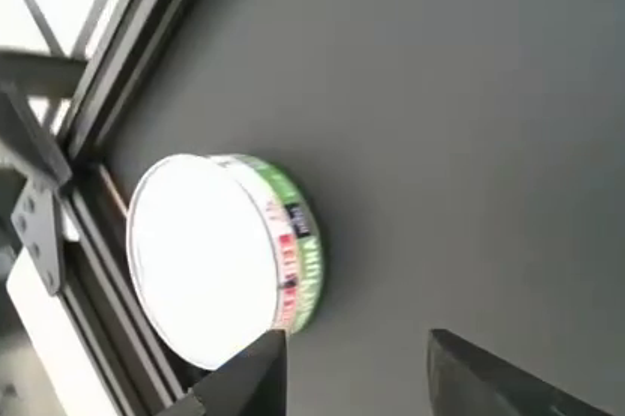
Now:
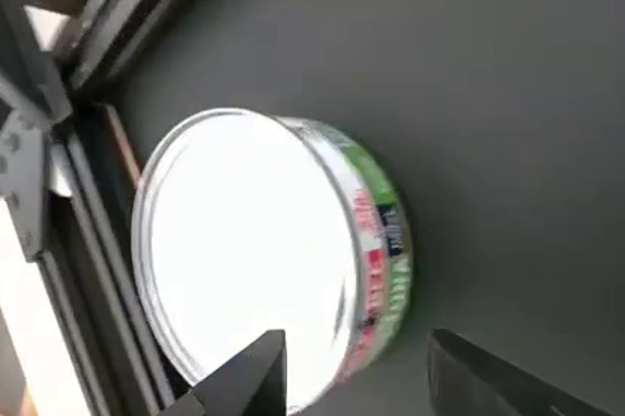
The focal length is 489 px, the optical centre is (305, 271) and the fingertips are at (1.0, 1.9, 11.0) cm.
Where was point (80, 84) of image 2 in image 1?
[76, 152]
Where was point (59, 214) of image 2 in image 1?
[72, 257]
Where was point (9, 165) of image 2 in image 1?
[28, 223]
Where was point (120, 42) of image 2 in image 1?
[103, 117]
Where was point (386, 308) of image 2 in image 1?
[303, 275]
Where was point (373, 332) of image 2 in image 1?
[296, 292]
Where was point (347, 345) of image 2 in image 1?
[274, 302]
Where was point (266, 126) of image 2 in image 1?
[203, 165]
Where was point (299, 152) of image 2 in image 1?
[228, 175]
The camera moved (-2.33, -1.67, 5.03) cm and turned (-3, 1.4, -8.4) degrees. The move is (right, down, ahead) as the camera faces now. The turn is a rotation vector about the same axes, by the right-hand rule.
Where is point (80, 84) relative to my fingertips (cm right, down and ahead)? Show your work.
Same point in image 1: (76, 152)
Lens distortion: small
With the camera's turn undone = (76, 152) rotated by (3, -1.4, 8.4) degrees = (80, 89)
Shift in y = 89 - 84 = 5 px, too small to triangulate
Estimated depth ≈ 19.0 cm
Right of the camera = (x - centre x) × depth / focal length = (80 - 305) × 19.0 / 489 = -8.7 cm
Down from the camera = (y - centre y) × depth / focal length = (84 - 271) × 19.0 / 489 = -7.3 cm
Offset = (right, down, depth) - fingertips = (-8.7, -7.3, 19.0) - (1.0, 1.9, 11.0) = (-9.7, -9.2, 8.0) cm
Would closing now pinch that exact spot? no
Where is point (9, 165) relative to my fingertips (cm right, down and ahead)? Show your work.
Same point in image 1: (28, 223)
Lens distortion: small, but there's too little parallax to triangulate reliably
Estimated depth ≈ 22.4 cm
Right of the camera = (x - centre x) × depth / focal length = (9 - 305) × 22.4 / 489 = -13.6 cm
Down from the camera = (y - centre y) × depth / focal length = (165 - 271) × 22.4 / 489 = -4.9 cm
Offset = (right, down, depth) - fingertips = (-13.6, -4.9, 22.4) - (1.0, 1.9, 11.0) = (-14.6, -6.8, 11.4) cm
Would closing now pinch that exact spot? no
